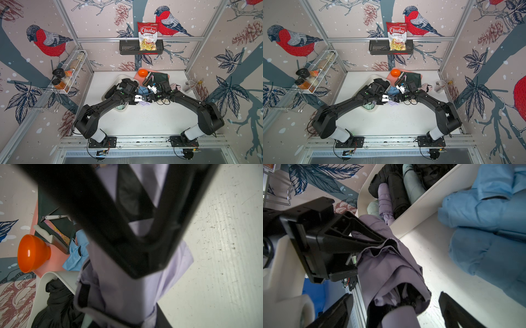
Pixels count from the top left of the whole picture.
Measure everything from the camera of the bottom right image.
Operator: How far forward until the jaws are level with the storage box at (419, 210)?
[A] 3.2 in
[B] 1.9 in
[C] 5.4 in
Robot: C
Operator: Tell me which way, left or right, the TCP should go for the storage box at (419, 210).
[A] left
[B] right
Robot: B
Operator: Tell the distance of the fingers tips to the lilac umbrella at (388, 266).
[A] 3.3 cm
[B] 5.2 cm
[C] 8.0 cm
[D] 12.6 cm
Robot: A
